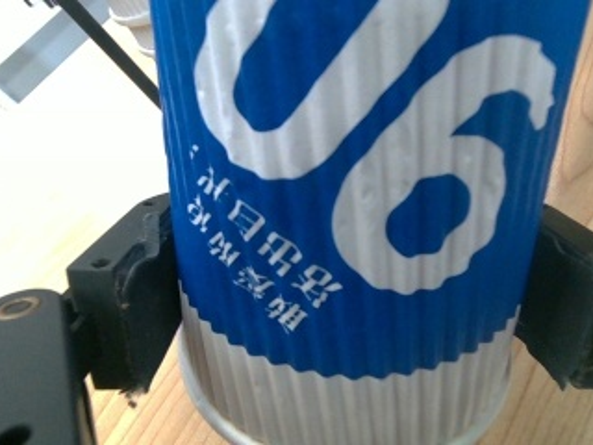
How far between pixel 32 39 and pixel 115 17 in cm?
171.5

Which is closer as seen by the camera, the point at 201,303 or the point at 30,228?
the point at 201,303

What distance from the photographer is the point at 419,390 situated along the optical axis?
0.062 metres

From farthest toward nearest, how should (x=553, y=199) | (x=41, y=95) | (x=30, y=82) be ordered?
1. (x=30, y=82)
2. (x=41, y=95)
3. (x=553, y=199)

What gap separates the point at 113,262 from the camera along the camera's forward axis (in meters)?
0.068

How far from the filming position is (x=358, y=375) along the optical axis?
2.35 inches

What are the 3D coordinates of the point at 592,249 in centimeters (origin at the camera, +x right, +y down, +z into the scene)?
(5.1, 0.5, 6.6)

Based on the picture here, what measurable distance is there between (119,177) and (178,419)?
0.563 ft

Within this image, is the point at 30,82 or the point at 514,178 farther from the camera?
the point at 30,82

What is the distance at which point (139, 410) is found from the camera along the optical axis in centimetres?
16.6

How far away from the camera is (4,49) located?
4.973ft

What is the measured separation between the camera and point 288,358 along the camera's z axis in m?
0.061

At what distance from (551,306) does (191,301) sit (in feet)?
0.215

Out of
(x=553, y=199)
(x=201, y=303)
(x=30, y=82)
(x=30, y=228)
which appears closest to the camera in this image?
(x=201, y=303)

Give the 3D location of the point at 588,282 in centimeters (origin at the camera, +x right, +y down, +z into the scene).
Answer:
(4.7, 1.0, 6.2)

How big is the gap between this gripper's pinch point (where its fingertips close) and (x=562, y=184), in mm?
88

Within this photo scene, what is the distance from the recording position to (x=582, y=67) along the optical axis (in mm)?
163

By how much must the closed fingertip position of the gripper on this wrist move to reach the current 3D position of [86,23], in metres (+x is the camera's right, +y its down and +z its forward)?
(-0.099, -0.081, 0.052)

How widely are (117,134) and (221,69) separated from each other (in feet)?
0.943

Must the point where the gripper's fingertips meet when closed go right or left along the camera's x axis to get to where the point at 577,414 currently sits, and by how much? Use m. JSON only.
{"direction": "right", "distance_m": 0.062}

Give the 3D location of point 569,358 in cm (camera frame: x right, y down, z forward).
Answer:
(4.8, 2.4, 6.8)

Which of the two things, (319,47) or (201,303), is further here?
(201,303)

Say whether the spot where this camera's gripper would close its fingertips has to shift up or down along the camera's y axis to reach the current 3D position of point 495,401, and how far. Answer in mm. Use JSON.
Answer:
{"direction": "down", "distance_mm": 31}

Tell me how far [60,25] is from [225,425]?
188.0cm

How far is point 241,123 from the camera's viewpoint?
50 mm

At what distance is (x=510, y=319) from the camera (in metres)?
0.067

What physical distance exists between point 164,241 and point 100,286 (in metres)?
0.015
